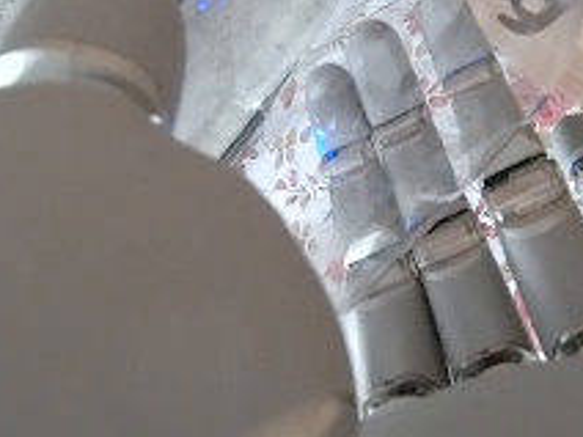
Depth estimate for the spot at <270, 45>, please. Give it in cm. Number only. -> 12.3
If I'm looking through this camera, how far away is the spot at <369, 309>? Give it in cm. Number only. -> 12.0
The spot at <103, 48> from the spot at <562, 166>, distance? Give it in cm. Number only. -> 9.6
